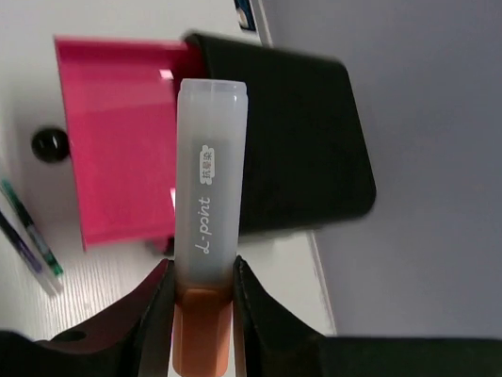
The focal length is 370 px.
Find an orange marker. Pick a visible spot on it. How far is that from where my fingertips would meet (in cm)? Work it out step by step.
Where the fingertips would meet: at (205, 268), depth ≈ 14.9 cm
Orange marker: at (209, 173), depth ≈ 12.6 cm
Forward = object depth - fingertip depth = 12.6 - 14.9 = -2.3 cm
Right of the fingertips ≈ 0.3 cm
Down from the fingertips ≈ -3.5 cm
Distance = √(forward² + right² + down²) = √((-2.3)² + 0.3² + (-3.5)²) = 4.2 cm
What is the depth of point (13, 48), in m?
0.41
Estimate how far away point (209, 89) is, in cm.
12.1
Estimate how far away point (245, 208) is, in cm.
30.9
